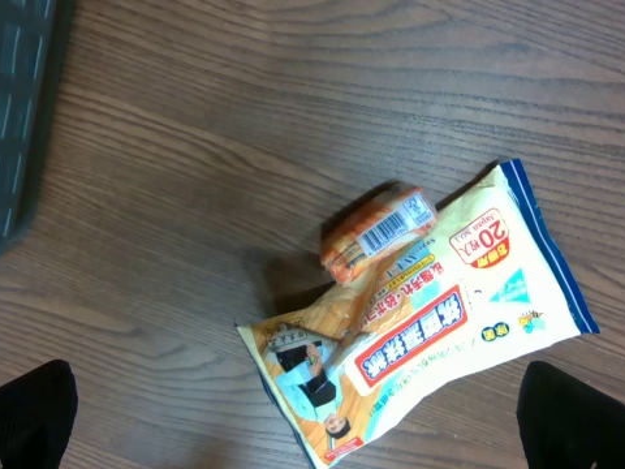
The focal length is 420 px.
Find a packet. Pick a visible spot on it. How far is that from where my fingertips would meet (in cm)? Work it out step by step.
Where the fingertips would meet: at (285, 385), depth ~ 9.5 cm
Packet: at (460, 298), depth ~ 28.1 cm
Ahead = object depth - fingertip depth = 28.1 - 9.5 = 18.6 cm
Right of the fingertips ~ 11.4 cm
Down from the fingertips ~ 0.8 cm
Distance = sqrt(ahead**2 + right**2 + down**2) = sqrt(18.6**2 + 11.4**2 + 0.8**2) = 21.8 cm
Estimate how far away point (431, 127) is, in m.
0.29
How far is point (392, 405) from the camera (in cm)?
30.6
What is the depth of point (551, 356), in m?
0.32
